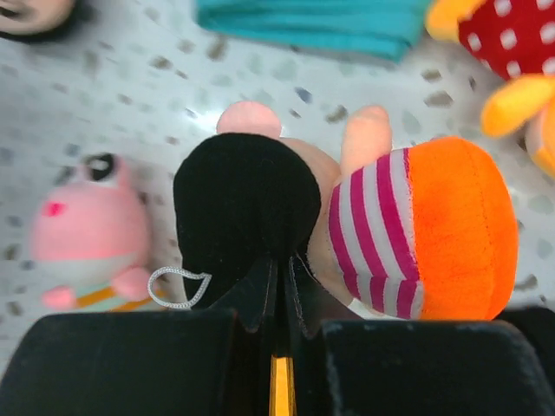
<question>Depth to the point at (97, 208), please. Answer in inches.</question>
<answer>10.9 in</answer>
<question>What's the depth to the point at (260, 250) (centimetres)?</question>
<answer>13.5 cm</answer>
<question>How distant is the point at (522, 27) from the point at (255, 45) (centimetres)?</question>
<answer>20.8 cm</answer>
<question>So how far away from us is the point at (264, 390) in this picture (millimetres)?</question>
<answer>63 mm</answer>
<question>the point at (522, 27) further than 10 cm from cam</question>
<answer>Yes</answer>
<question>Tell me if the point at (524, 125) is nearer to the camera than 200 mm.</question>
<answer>No</answer>
